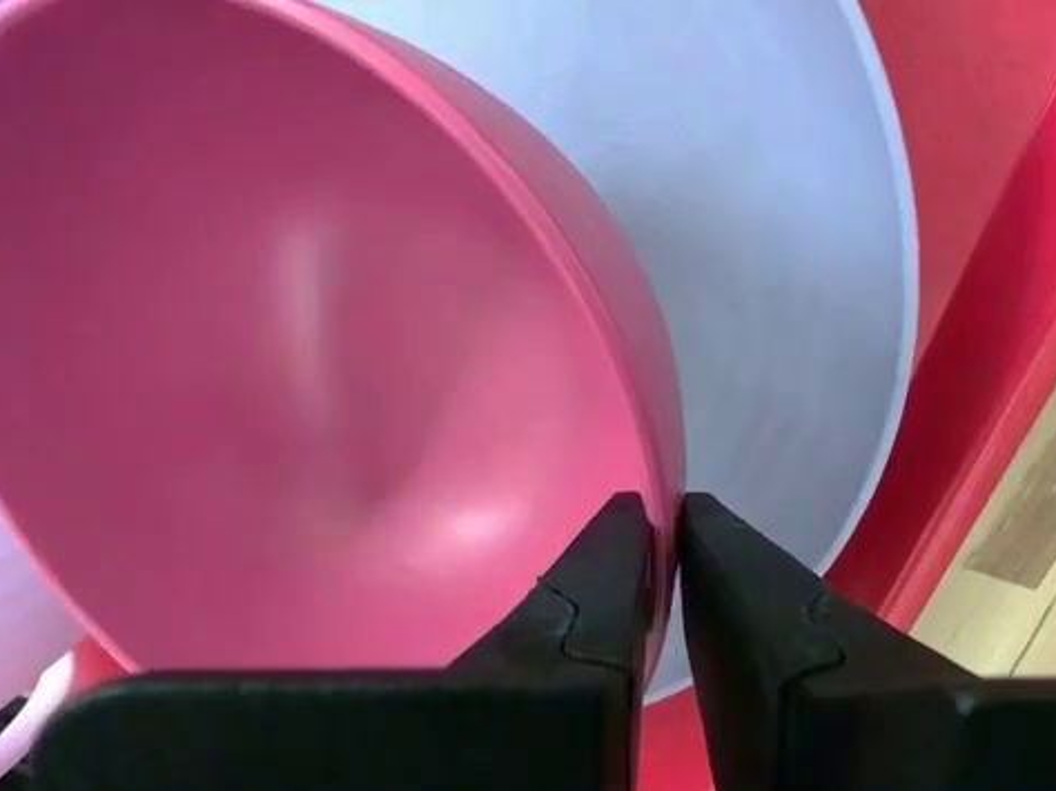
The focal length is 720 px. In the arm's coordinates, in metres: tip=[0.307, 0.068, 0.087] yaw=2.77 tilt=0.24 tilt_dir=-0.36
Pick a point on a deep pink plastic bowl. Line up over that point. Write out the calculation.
Deep pink plastic bowl: at (299, 337)
Spot straight below the gripper: (670, 533)
Offset right in the image ≈ -0.084 m
Offset up in the image ≈ 0.018 m
Image right, in the arm's axes = (cos(yaw), sin(yaw)) = (cos(2.77), sin(2.77)) = (-0.932, 0.363)
Image up, in the arm's axes = (-sin(yaw), cos(yaw)) = (-0.363, -0.932)
Move = offset right * image right + offset up * image up = -0.084 * (-0.932, 0.363) + 0.018 * (-0.363, -0.932) = (0.072, -0.047) m
New position = tip + move = (0.307, 0.068) + (0.072, -0.047) = (0.379, 0.021) m
Length of the move = sqrt(0.072^2 + (-0.047)^2) = 0.086 m
Already lined up (within 0.02 m)? 0.086 >= 0.02, so no
